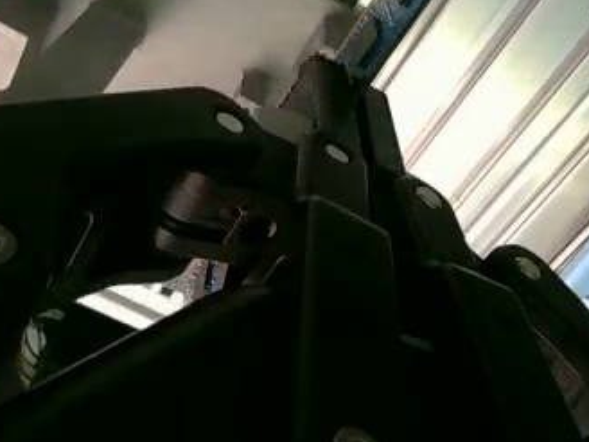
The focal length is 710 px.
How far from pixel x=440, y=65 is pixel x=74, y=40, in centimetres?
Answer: 19 cm
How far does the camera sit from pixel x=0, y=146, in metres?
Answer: 0.09 m
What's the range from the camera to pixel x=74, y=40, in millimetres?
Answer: 321 mm
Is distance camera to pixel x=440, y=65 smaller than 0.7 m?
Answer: yes
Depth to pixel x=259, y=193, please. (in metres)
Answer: 0.11 m
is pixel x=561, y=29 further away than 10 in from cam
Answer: yes
